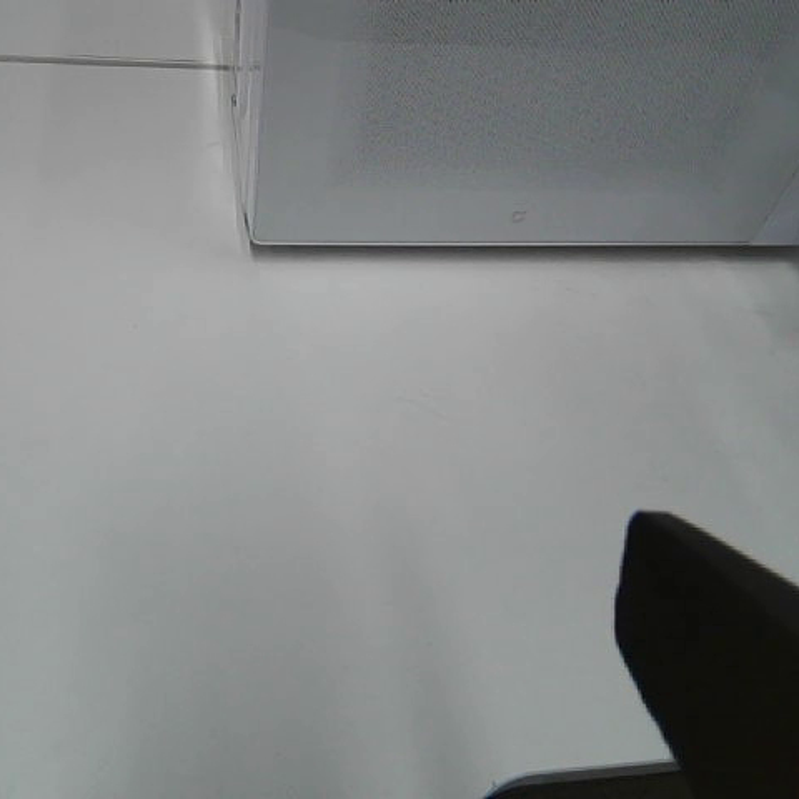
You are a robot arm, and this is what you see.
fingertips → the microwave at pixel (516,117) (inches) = 16.1
